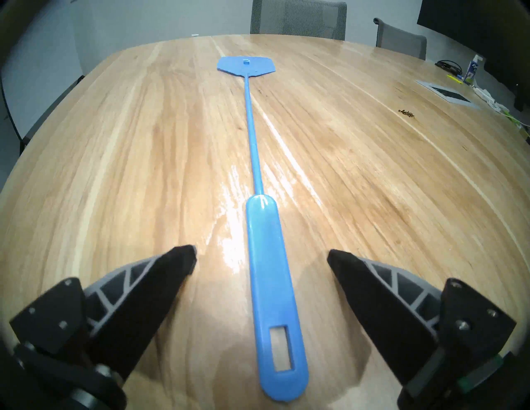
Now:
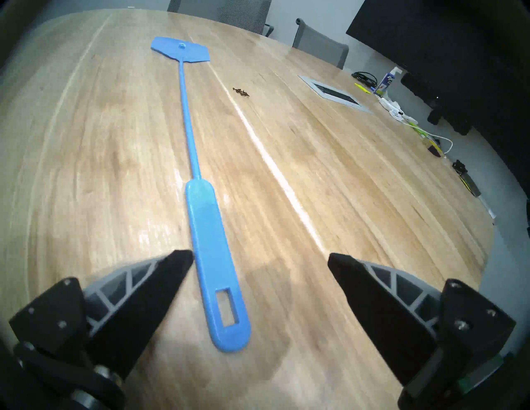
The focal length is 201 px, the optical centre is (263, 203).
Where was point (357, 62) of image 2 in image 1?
[436, 51]
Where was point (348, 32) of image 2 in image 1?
[419, 22]
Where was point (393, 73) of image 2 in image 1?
[475, 60]
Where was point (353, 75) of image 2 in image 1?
[437, 65]
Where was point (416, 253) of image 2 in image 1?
out of view
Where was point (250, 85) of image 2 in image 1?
[401, 102]
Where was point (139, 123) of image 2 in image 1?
[372, 162]
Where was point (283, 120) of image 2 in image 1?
[450, 136]
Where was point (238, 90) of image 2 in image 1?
[401, 111]
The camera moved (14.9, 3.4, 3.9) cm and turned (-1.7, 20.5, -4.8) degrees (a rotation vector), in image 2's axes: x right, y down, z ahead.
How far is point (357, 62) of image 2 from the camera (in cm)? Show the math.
Same point in image 1: (436, 51)
Lens distortion: too large to triangulate
Estimated depth ≈ 134.4 cm
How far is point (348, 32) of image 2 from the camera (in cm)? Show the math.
Same point in image 1: (419, 22)
Lens distortion: too large to triangulate
Estimated depth ≈ 120.8 cm
